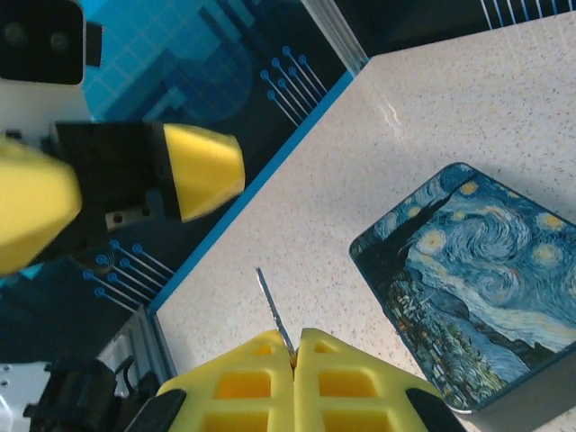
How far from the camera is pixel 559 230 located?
0.22 metres

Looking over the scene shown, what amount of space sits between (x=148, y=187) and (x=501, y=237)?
0.776 feet

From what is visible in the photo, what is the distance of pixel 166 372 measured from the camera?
0.53m

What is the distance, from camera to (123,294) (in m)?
0.72

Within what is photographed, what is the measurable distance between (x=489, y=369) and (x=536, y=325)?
36 millimetres

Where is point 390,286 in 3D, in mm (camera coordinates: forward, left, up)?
(274, -78, -52)

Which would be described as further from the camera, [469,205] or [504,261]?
[469,205]

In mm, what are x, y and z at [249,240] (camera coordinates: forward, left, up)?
(614, 69, -37)

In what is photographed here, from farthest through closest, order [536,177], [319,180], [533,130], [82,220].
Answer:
[319,180], [533,130], [536,177], [82,220]

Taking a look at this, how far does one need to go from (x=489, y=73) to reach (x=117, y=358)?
0.78 metres

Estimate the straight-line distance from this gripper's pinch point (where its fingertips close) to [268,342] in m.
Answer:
0.01

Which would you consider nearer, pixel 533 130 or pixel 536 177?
pixel 536 177

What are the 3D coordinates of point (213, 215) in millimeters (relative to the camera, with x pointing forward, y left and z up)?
(770, 165, 9)

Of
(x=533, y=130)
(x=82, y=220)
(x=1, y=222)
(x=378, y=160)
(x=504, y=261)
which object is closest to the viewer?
(x=1, y=222)

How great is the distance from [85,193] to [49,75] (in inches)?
2.36

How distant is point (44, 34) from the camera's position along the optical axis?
0.16 metres

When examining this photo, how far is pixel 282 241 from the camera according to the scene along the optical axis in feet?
1.80

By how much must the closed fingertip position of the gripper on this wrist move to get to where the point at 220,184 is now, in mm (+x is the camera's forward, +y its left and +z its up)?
(94, 38, 53)

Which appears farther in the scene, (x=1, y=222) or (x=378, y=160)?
(x=378, y=160)

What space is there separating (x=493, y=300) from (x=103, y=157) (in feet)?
0.81

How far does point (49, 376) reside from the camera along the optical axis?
0.38 m

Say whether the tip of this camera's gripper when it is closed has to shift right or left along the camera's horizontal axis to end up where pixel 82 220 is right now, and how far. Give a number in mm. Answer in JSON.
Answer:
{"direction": "left", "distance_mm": 110}

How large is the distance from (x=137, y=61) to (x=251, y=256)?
41.3cm

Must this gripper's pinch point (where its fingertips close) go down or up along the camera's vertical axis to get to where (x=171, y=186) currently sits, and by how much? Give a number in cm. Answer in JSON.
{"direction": "up", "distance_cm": 5.4}

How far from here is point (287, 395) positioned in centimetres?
6.2

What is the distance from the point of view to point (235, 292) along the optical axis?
54.4cm

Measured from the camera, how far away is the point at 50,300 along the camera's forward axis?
65.5 centimetres
